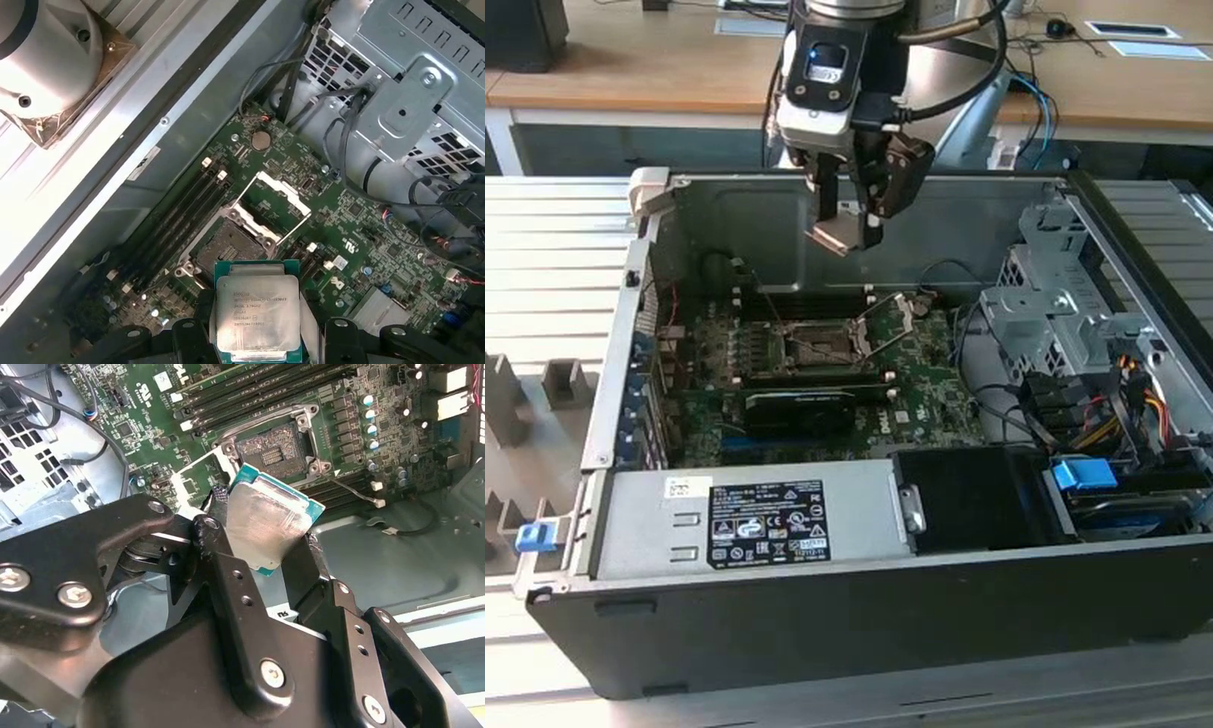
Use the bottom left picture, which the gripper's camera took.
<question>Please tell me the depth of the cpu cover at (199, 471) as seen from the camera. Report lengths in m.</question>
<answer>0.301 m</answer>
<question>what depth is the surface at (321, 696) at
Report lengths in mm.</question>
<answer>71 mm</answer>
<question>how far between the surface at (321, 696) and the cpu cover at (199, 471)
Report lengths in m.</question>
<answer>0.261 m</answer>
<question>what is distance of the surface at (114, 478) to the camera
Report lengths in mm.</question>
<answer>320 mm</answer>
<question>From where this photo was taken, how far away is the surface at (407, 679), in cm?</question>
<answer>9.3 cm</answer>
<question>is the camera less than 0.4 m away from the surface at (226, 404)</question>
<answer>yes</answer>
